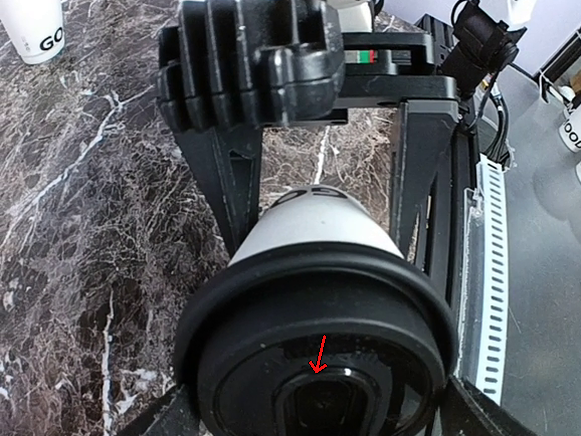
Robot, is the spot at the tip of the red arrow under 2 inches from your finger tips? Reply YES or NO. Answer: YES
